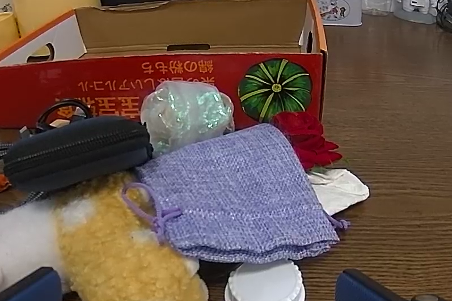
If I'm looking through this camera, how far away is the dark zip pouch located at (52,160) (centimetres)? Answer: Somewhere near 18.4 centimetres.
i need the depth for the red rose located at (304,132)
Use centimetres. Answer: I'd estimate 28.9 centimetres.
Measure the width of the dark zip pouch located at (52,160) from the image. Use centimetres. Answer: 2.8 centimetres, roughly.
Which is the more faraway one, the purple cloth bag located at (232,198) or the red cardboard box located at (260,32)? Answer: Looks like the red cardboard box.
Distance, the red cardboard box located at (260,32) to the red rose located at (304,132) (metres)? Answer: About 0.284 metres.
